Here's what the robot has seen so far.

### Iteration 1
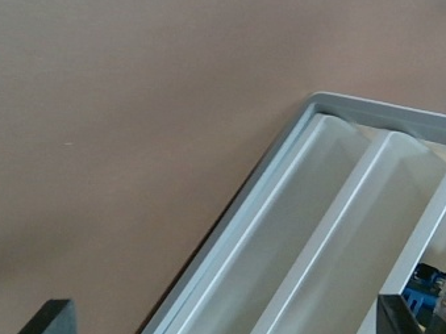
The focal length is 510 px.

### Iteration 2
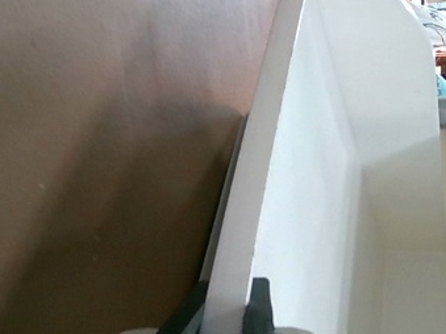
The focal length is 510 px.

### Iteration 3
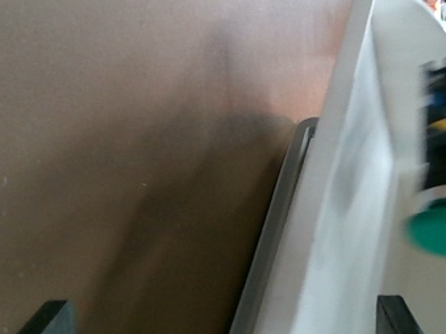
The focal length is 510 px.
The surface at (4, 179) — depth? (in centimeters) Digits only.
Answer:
17.7
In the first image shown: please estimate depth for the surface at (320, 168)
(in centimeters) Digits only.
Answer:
42.3
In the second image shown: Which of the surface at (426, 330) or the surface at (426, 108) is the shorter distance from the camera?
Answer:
surface at (426, 108)
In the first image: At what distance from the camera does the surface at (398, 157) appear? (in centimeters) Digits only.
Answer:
37.7
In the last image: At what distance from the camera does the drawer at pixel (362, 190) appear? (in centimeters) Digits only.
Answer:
31.6
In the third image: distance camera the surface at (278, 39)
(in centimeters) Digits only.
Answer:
37.2
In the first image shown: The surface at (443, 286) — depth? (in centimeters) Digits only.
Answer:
29.6
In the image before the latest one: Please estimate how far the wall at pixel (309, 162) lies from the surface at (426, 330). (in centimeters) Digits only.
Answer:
18.1
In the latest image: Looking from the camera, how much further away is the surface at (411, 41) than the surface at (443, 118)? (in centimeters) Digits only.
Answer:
7.7
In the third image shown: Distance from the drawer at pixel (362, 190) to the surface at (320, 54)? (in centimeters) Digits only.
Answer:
19.0
